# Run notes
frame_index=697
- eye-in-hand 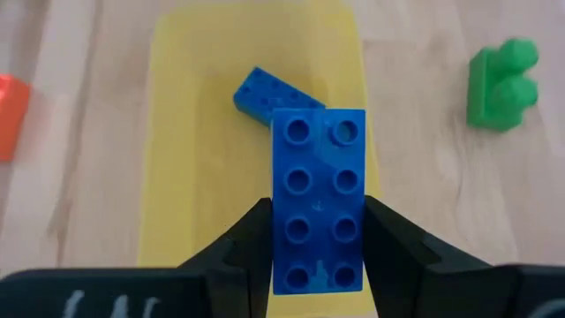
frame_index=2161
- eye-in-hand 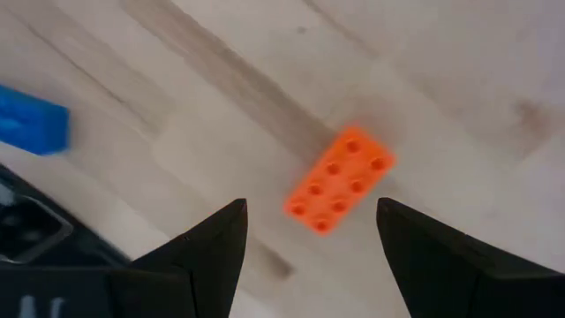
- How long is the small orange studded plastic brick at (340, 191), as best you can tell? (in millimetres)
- 64 mm
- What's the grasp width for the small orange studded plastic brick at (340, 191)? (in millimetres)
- 32 mm
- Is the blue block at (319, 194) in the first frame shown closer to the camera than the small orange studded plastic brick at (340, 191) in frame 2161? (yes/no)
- Yes
